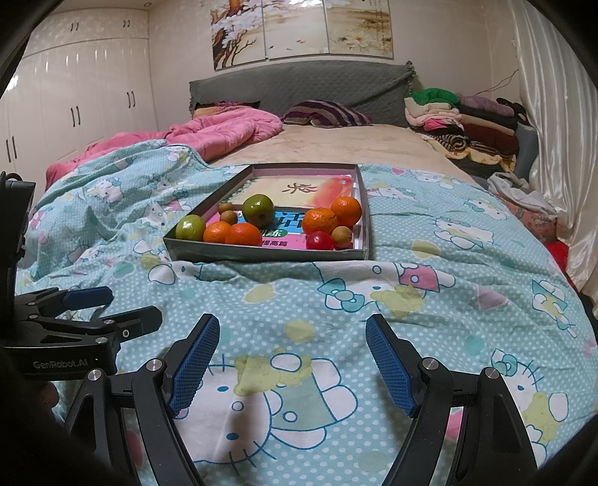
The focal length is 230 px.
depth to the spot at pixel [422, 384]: 6 centimetres.
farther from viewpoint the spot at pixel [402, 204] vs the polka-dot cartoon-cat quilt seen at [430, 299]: The spot at pixel [402, 204].
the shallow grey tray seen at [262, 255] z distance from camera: 21 centimetres.
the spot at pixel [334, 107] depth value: 133 centimetres.
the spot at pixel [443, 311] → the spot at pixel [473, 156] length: 157 centimetres.
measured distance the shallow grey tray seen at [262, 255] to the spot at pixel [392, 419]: 17 centimetres.
